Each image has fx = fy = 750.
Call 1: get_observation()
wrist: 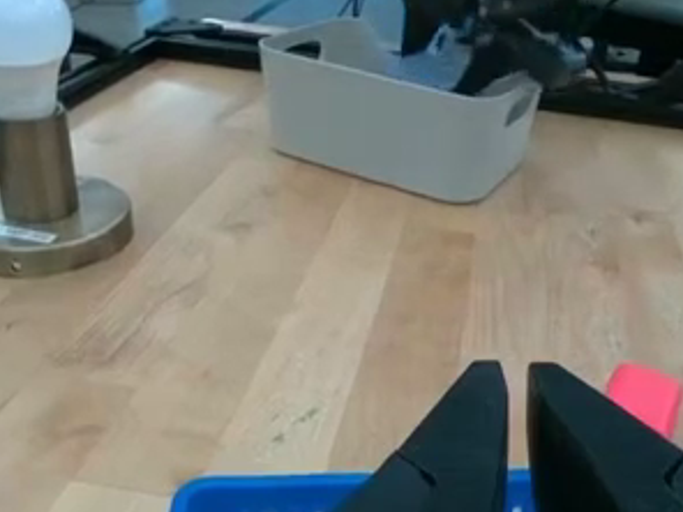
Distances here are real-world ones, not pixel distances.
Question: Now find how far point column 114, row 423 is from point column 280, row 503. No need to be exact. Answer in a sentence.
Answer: Measured point to point, point column 280, row 503 and point column 114, row 423 are 5 in apart.

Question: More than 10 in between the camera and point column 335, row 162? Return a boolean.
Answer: true

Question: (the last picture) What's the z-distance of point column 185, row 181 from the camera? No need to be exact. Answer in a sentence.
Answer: From where the picture was taken, point column 185, row 181 is about 22 in away.

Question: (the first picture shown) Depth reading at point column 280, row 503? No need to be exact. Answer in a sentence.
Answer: The estimated depth of point column 280, row 503 from the camera is 9 in.

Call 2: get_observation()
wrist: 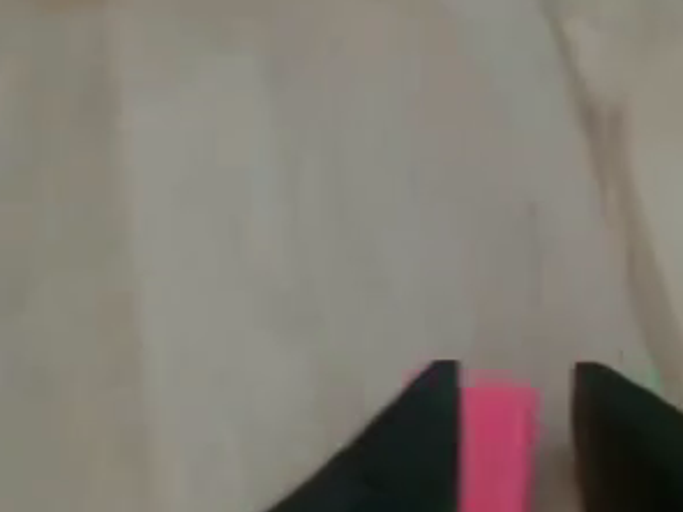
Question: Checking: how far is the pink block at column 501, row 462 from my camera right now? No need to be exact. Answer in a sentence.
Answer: The scene depth at the pink block at column 501, row 462 is 7 in.

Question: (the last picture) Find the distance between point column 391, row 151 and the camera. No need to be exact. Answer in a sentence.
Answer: Point column 391, row 151 appears at a camera distance of 9 in.

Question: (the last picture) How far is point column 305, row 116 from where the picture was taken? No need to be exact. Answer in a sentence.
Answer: From the lens, point column 305, row 116 is about 9 in away.

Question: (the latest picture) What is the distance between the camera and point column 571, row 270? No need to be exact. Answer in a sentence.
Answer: From the lens, point column 571, row 270 is about 8 in away.

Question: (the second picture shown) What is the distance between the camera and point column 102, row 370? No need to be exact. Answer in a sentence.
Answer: Point column 102, row 370 is at a depth of 9 in.

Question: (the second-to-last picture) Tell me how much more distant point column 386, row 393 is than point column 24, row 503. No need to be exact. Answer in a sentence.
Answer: Along the optical axis, point column 386, row 393 is offset behind point column 24, row 503 by 2 in.

